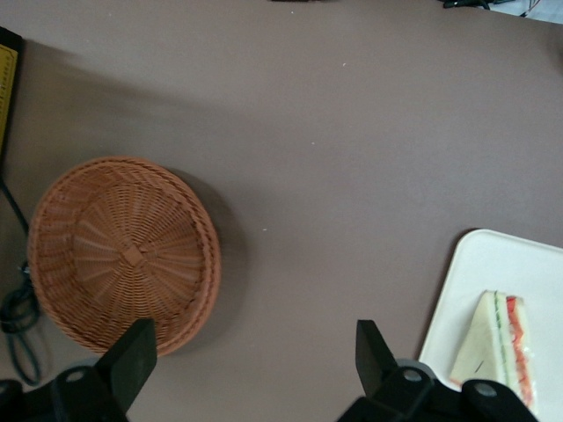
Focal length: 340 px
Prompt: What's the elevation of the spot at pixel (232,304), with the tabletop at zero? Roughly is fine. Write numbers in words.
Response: zero centimetres

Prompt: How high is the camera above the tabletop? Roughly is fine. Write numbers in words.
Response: forty-nine centimetres

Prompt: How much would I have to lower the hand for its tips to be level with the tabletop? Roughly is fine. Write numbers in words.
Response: thirty-three centimetres

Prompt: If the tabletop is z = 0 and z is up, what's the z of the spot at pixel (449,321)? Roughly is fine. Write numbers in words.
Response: zero centimetres

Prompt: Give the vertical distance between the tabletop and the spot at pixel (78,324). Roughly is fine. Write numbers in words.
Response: four centimetres

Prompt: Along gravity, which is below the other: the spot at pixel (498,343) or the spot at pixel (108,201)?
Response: the spot at pixel (108,201)

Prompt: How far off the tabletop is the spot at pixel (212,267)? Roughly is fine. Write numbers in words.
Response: six centimetres

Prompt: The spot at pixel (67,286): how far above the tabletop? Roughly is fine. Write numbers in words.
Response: three centimetres

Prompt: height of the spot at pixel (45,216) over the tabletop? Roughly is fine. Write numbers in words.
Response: five centimetres

